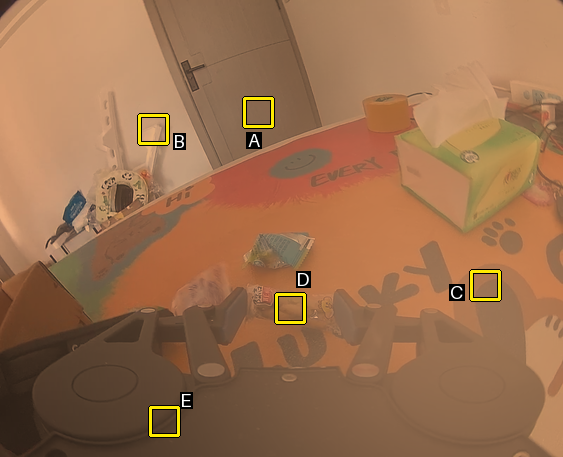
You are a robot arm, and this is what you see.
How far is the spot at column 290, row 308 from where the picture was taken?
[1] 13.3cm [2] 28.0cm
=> 1
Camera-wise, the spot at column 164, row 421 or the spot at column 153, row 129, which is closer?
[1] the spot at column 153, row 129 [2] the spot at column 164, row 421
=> 2
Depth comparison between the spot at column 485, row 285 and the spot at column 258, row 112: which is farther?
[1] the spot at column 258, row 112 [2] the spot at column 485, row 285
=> 1
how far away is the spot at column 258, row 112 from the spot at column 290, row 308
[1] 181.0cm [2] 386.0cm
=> 1
